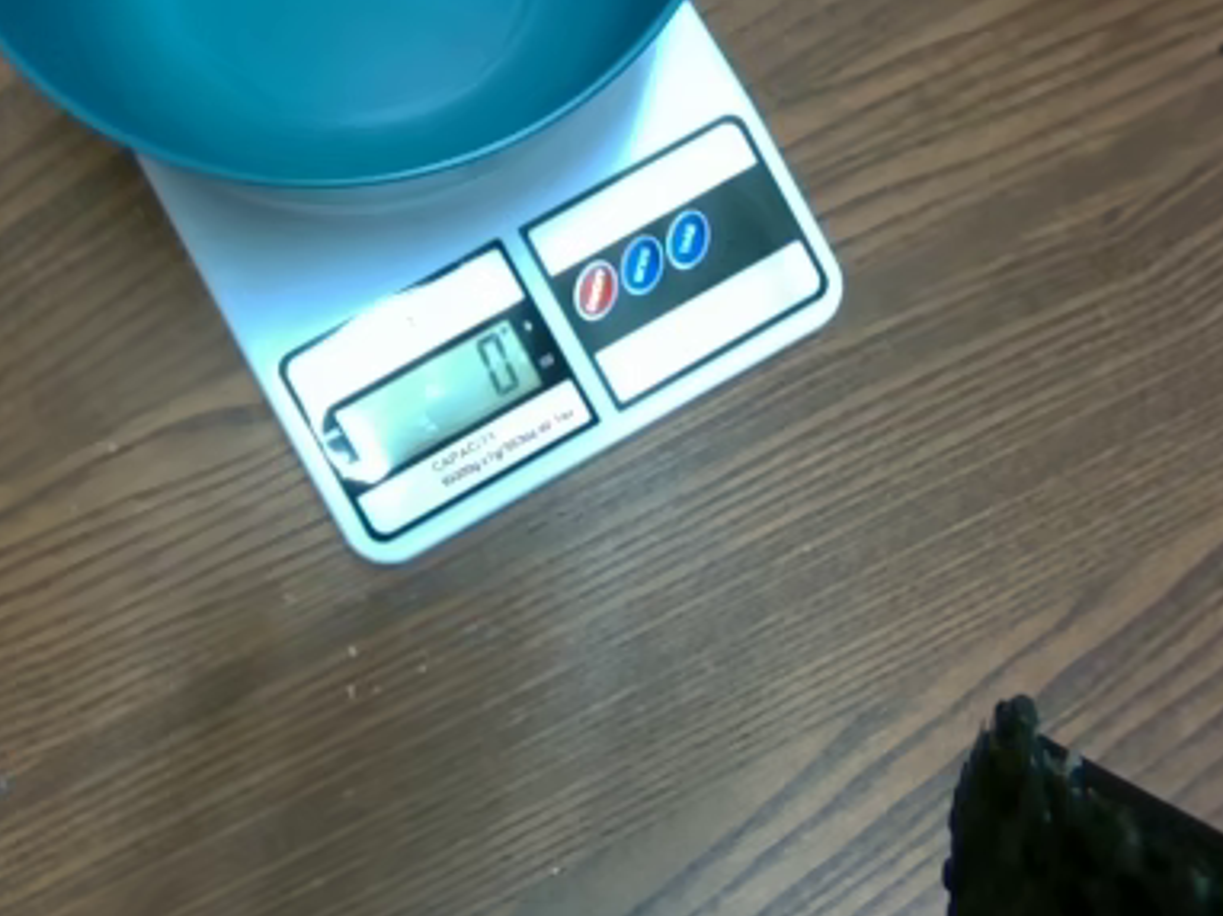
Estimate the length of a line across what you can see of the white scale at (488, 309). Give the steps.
Physical span: about 15.1 cm
Opposite edges: (253, 372), (750, 106)
Span in pixels = sqrt((750 - 253)^2 + (372 - 106)^2) = 564 px
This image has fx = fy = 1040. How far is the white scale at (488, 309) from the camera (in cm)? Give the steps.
Distance from the camera = focal length * physical span / span in pixels = 1040 * 15.1 / 564 = 27.8 cm
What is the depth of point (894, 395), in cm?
29.4
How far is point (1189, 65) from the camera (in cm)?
30.6
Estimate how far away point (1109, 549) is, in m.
0.290
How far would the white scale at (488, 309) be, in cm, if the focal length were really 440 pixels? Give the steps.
Distance from the camera = focal length * physical span / span in pixels = 440 * 15.1 / 564 = 11.8 cm
